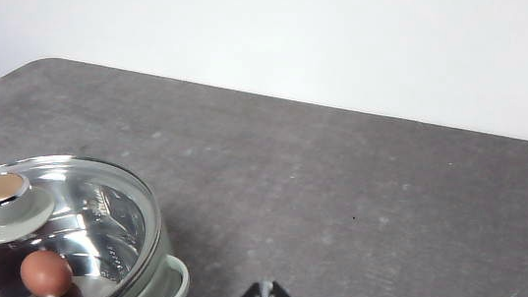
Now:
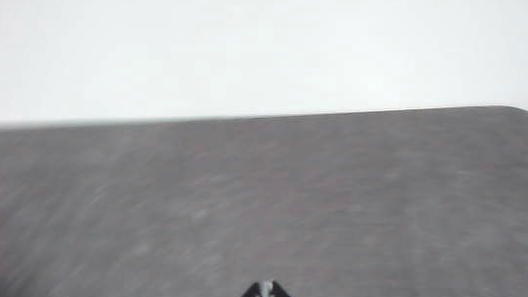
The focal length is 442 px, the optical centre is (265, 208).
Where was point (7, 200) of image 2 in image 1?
[217, 158]
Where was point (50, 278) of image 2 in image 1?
[246, 242]
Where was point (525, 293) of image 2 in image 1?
out of view
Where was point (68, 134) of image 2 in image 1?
[272, 106]
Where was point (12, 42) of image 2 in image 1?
[249, 14]
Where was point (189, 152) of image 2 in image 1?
[381, 152]
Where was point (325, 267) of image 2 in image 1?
out of view
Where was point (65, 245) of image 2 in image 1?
[260, 214]
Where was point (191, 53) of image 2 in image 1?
[410, 54]
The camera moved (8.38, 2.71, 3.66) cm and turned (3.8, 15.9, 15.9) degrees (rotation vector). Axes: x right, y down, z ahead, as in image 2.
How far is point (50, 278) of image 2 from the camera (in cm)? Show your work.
Same point in image 1: (246, 242)
Lens distortion: small
Corrected for the turn = (246, 242) rotated by (-3.8, -15.9, -15.9) degrees = (134, 296)
Parallax in x = 134 - 50 = 84 px
Pixels from centre = 134 - 265 = -131 px
Depth = (focal length · move right - pixels from centre · move ahead) / parallax = (442 · 8.38 - (-131) · 3.66) / 84 = (3703.96 - (-479.46)) / 84 = 4183.42 / 84 = 49.8 cm
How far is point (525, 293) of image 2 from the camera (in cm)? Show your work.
Same point in image 1: out of view, so can't triangulate
Estimated depth ≈ 46.1 cm
